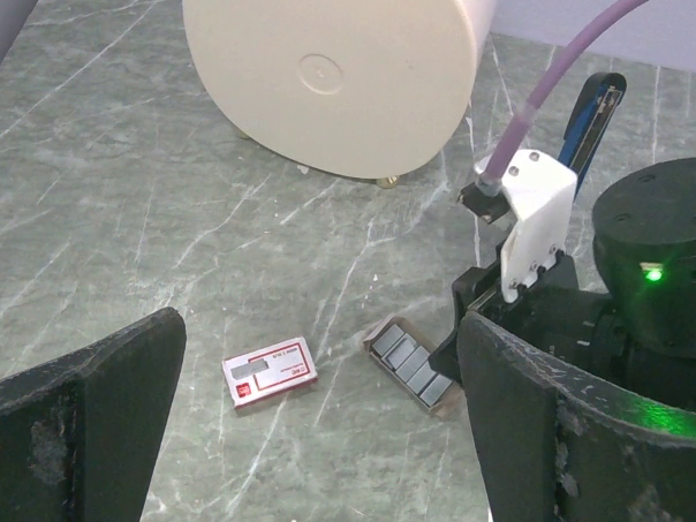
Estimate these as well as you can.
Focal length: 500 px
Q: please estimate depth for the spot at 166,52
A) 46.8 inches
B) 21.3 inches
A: B) 21.3 inches
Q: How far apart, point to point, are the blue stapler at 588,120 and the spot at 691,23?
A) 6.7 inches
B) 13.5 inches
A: B) 13.5 inches
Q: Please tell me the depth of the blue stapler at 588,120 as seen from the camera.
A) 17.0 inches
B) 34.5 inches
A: A) 17.0 inches
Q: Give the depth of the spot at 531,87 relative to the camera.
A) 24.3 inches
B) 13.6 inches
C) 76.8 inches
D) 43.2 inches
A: A) 24.3 inches
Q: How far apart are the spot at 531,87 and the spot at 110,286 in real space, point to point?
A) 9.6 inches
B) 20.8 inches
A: B) 20.8 inches
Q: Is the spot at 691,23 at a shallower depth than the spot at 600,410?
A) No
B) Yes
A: A) No
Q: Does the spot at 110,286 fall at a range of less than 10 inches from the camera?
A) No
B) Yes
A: A) No
